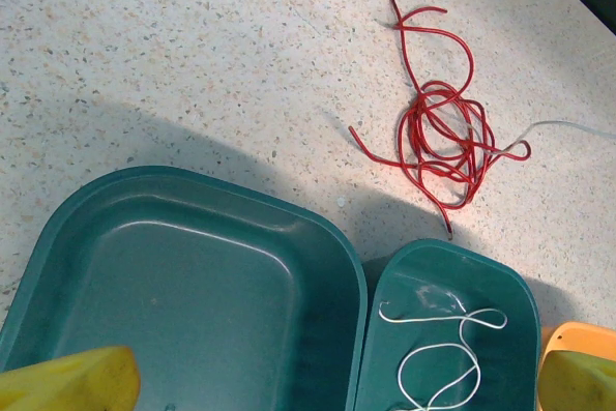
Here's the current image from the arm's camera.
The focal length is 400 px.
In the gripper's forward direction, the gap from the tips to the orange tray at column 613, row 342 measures 22.1 centimetres.
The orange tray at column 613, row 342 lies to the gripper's right.
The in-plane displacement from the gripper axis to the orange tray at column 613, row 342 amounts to 26.1 centimetres right and 19.8 centimetres down.
